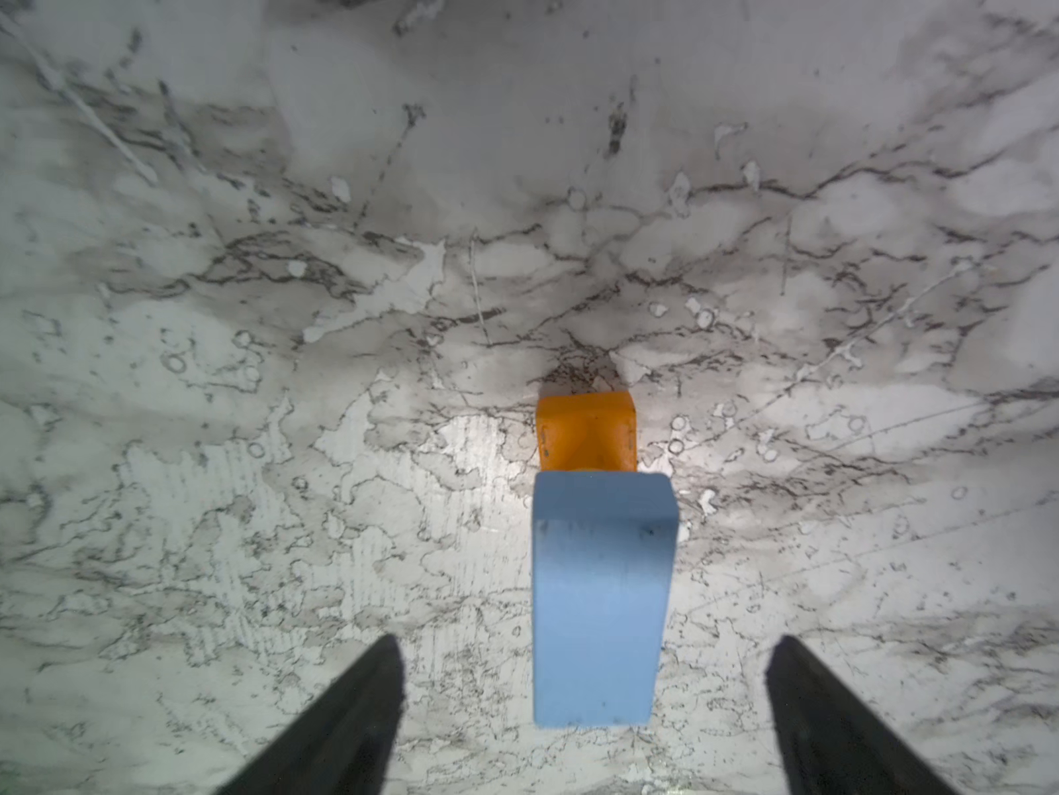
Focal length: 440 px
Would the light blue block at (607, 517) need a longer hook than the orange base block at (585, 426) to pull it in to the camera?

no

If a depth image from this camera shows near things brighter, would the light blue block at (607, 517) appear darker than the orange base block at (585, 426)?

no

